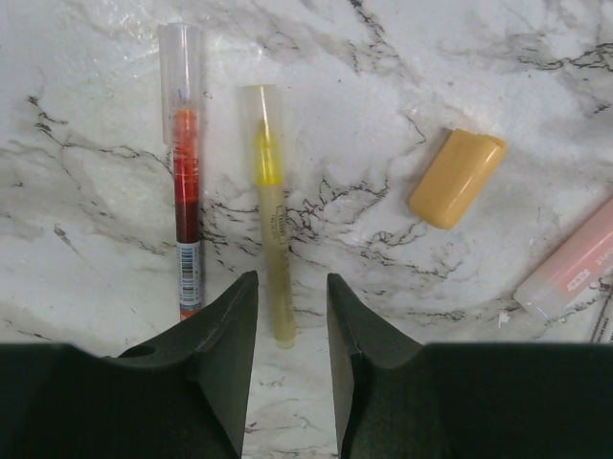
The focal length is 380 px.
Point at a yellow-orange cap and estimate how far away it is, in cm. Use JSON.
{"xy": [457, 178], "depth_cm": 15.4}
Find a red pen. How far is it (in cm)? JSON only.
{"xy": [184, 191], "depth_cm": 15.3}
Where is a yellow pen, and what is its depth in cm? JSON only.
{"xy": [270, 220], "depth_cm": 16.2}
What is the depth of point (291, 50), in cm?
14.8
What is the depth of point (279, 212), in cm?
16.2
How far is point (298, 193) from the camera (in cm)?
16.7
